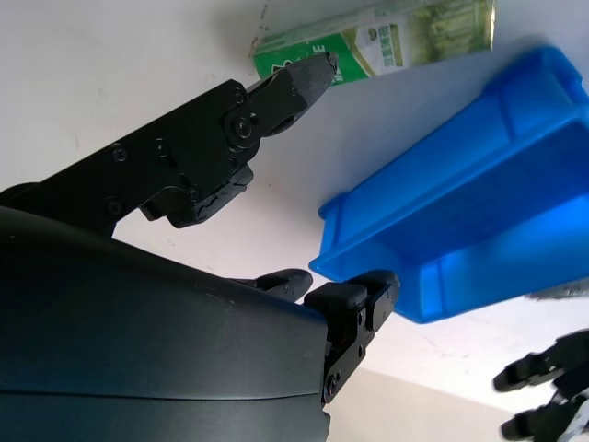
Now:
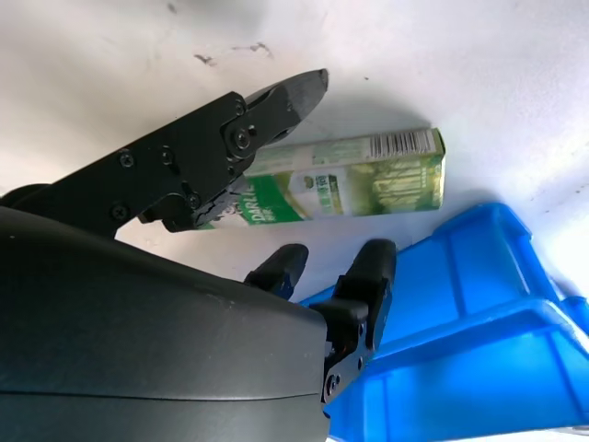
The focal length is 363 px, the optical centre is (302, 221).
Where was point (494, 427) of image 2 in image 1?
[545, 280]
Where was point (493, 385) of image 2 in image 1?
[544, 247]
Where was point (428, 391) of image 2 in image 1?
[481, 264]
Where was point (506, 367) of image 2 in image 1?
[557, 230]
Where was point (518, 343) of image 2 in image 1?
[569, 208]
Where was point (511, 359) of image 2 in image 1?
[562, 223]
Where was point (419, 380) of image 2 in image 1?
[472, 257]
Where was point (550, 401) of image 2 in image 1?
out of view
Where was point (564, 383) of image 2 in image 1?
out of view
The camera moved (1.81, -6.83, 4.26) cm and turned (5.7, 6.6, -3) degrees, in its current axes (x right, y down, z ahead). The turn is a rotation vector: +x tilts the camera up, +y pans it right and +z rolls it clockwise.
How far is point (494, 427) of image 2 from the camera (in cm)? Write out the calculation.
In image 1: (545, 280)
Lens distortion: small
Without the rotation = (545, 280) rotated by (-5.7, -6.6, 3) degrees = (489, 324)
Shift in y = 324 - 427 = -103 px
Pixels from centre = 324 - 221 = 103 px
Depth = (focal length * move down - pixels from centre * move ahead) / shift = (363 * (-6.83) - 103 * 4.26) / (-103) = (-2479.29 - 438.78) / (-103) = -2918.07 / (-103) = 28.3 cm
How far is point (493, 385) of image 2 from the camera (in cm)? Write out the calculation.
In image 1: (544, 247)
Lens distortion: small
Without the rotation = (544, 247) rotated by (-5.7, -6.6, 3) degrees = (488, 292)
Shift in y = 292 - 385 = -93 px
Pixels from centre = 292 - 221 = 71 px
Depth = (focal length * move down - pixels from centre * move ahead) / shift = (363 * (-6.83) - 71 * 4.26) / (-93) = (-2479.29 - 302.46) / (-93) = -2781.75 / (-93) = 29.9 cm
